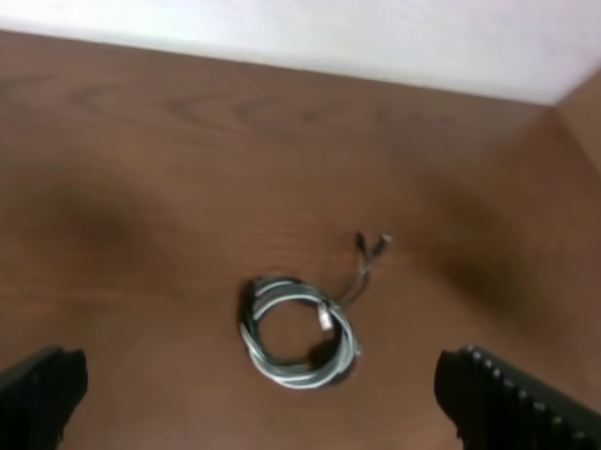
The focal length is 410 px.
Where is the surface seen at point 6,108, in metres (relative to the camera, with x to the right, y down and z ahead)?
(-0.312, -0.124, 0.402)

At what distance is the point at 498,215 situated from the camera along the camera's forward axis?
683 mm

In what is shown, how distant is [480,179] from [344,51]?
311 mm

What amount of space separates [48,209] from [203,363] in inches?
8.33

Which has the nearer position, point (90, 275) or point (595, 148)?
point (90, 275)

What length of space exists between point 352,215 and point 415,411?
24.0 cm

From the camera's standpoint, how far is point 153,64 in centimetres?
51.9

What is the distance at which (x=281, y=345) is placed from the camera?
1.358 ft

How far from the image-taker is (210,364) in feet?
1.228

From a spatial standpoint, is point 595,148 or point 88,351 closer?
point 88,351

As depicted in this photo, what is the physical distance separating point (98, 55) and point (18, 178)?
20.3 centimetres

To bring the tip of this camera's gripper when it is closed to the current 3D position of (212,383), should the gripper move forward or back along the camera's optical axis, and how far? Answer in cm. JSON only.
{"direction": "forward", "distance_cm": 27.2}

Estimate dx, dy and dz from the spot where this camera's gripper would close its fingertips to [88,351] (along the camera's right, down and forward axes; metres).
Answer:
(-0.173, 0.076, 0.239)

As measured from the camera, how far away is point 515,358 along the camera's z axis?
1.790ft

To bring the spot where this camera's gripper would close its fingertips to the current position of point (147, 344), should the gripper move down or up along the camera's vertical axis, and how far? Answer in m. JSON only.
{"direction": "down", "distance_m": 0.074}

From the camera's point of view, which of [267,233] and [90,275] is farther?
[267,233]

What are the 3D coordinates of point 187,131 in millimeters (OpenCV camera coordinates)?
(-140, -115, 491)

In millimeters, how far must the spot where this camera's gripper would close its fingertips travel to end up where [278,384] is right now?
323

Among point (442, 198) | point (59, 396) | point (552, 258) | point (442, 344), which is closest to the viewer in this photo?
point (59, 396)

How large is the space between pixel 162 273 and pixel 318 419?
0.209 meters

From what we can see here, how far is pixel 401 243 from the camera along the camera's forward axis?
55.7cm

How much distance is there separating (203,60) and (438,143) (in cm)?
41.1

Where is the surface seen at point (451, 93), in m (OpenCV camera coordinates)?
(0.292, -0.258, 0.820)

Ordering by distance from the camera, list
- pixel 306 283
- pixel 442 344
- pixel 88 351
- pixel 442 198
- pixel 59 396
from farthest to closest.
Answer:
pixel 442 198 > pixel 442 344 > pixel 306 283 > pixel 88 351 > pixel 59 396

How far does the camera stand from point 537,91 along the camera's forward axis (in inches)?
36.58

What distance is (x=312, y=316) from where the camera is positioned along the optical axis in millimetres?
446

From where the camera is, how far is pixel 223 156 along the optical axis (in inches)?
19.57
